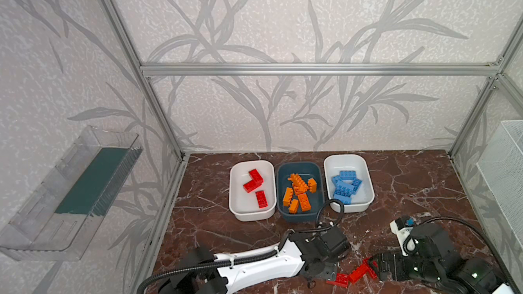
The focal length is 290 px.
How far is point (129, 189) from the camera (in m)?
0.946
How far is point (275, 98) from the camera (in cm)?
107.0
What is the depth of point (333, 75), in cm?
100.7
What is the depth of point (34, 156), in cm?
61.1
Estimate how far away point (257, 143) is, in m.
1.236
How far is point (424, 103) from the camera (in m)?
1.096
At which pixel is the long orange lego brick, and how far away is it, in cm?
(297, 182), 108.1 cm
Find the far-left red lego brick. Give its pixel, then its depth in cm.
(251, 186), 109.5 cm
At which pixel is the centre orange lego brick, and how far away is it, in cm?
(293, 209), 101.5 cm
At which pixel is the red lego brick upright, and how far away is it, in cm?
(256, 181), 109.1 cm
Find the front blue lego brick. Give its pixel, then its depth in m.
(356, 183), 1.091 m
